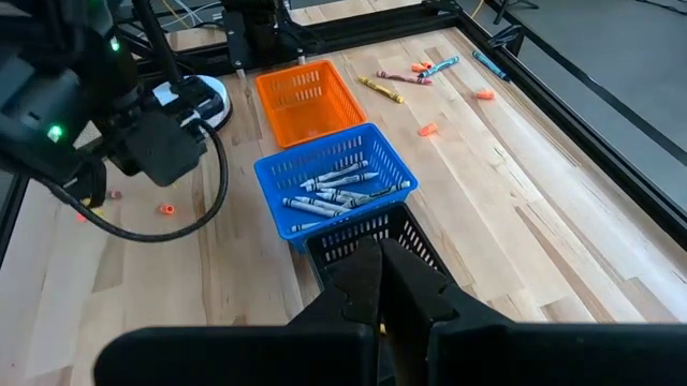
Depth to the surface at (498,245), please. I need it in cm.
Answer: 38.7 centimetres
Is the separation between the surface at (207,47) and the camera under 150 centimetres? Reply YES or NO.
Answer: YES
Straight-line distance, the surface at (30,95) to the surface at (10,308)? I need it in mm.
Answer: 275 millimetres
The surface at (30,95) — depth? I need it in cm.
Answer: 21.7 centimetres
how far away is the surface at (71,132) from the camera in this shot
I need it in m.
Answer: 0.241 metres
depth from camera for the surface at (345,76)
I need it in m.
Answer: 0.584 metres
